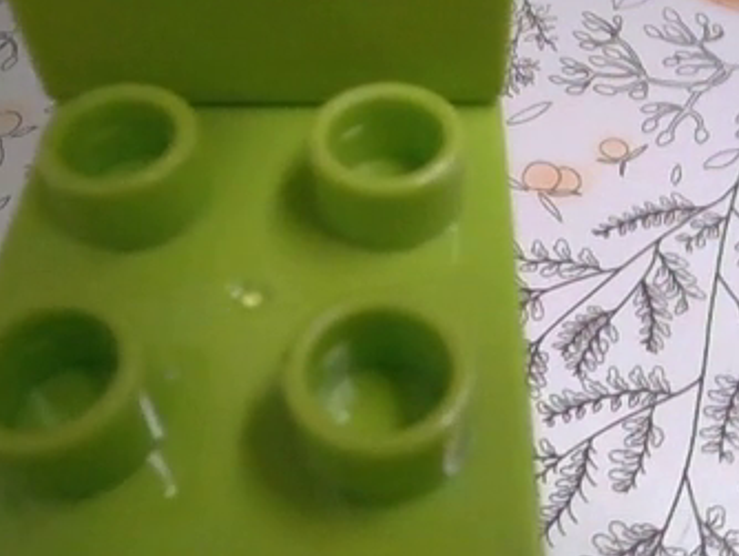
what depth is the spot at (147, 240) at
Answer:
Maybe 3.0 inches.
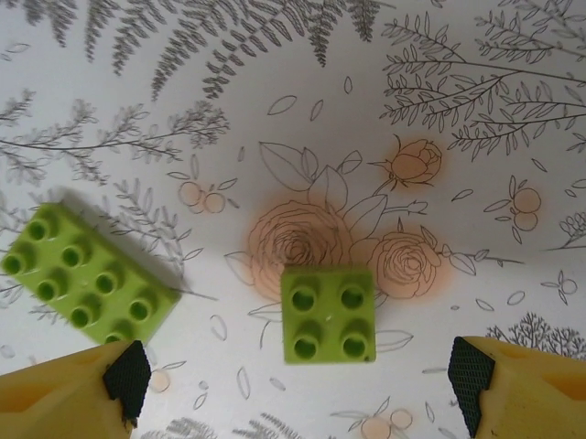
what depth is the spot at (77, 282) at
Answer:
Maybe 5.3 inches.
